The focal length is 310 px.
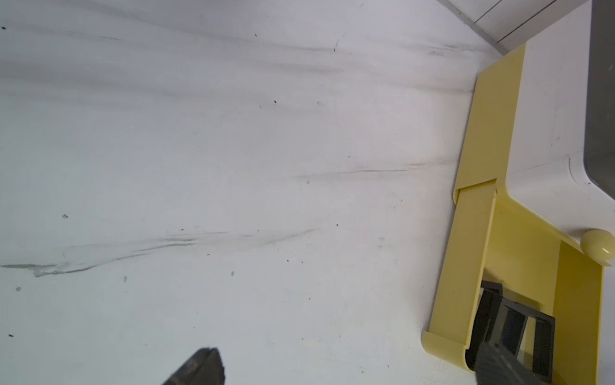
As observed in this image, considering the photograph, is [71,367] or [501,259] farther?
[501,259]

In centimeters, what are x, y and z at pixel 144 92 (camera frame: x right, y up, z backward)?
(-12.7, 7.5, -26.0)

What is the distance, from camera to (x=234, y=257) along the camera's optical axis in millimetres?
263

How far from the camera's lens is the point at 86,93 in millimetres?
247

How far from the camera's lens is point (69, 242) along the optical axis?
0.755 ft

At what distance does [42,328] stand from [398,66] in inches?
14.99

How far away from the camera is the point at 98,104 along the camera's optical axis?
0.248m

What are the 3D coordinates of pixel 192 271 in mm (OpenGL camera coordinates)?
(-86, -56, -251)

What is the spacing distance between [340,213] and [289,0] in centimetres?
21.2

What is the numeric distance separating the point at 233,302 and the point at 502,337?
0.918 ft

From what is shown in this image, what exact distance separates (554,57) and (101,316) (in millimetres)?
451

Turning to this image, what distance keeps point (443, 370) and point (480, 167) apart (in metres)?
0.209

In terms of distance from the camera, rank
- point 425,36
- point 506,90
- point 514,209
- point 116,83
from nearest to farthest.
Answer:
point 116,83 < point 514,209 < point 506,90 < point 425,36

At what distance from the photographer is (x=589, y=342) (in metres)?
0.320

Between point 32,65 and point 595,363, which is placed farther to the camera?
point 595,363

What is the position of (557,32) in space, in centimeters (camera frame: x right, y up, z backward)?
(27.0, 16.1, -30.2)

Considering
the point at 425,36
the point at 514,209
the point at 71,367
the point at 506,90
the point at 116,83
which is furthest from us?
the point at 425,36

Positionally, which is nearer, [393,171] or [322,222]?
[322,222]

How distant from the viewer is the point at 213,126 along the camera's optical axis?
27.4 cm

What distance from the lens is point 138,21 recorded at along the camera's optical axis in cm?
26.7

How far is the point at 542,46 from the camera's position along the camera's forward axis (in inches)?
12.32

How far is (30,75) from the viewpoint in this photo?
238mm

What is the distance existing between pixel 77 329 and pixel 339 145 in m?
0.241
